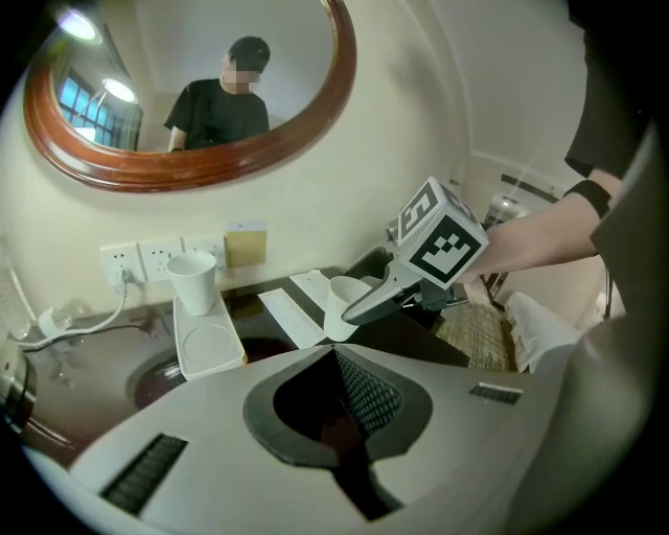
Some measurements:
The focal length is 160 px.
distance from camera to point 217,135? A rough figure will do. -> 21 centimetres
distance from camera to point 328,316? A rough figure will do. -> 24 centimetres
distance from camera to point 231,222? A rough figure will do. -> 32 centimetres
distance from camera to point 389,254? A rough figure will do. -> 22 centimetres
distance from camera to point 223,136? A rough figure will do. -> 21 centimetres
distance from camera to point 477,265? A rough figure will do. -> 15 centimetres
